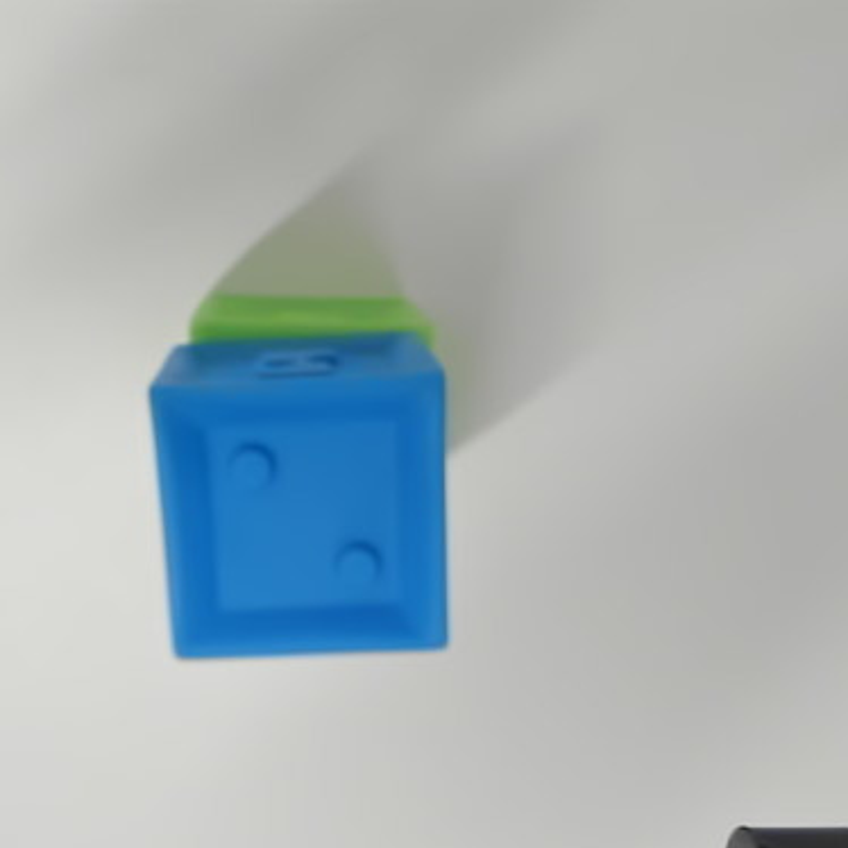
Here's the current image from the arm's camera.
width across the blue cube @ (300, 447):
5.2 centimetres
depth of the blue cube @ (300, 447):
21.1 centimetres
